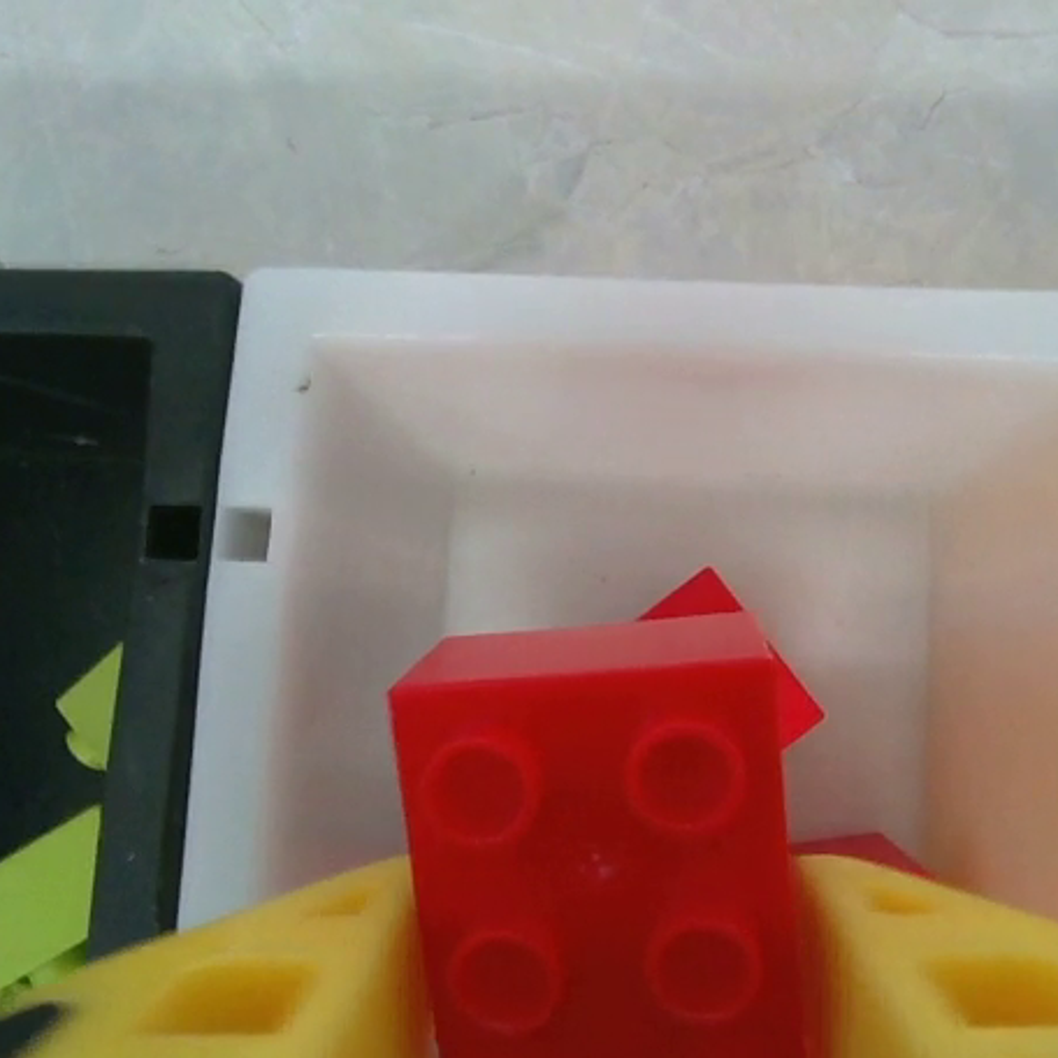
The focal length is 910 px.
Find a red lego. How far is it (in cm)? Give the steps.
Location: (590, 861)
Opposite edges: (412, 871), (792, 860)
Apparent size = sqrt((792 - 412)^2 + (871 - 860)^2) = 380 px
Real size ≈ 3.3 cm
Distance = focal length * real size / apparent size = 910 * 3.3 / 380 = 7.9 cm
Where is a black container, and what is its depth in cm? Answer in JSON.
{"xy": [22, 305], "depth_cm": 11.8}
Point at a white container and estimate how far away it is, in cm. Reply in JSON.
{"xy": [694, 314], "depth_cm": 11.3}
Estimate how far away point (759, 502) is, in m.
0.182
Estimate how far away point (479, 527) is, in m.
0.188
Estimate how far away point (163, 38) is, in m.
0.208
